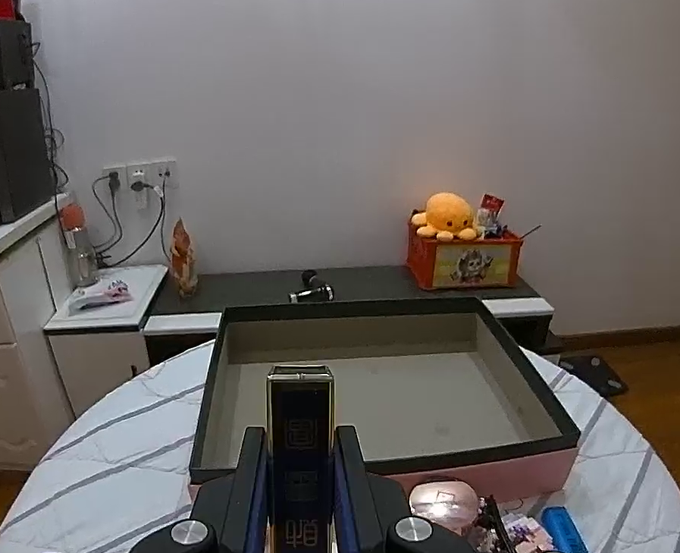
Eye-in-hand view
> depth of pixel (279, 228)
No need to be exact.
1.5 m, roughly.
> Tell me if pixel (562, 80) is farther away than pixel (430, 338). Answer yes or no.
yes
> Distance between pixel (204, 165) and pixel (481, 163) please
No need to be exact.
approx 0.9 m
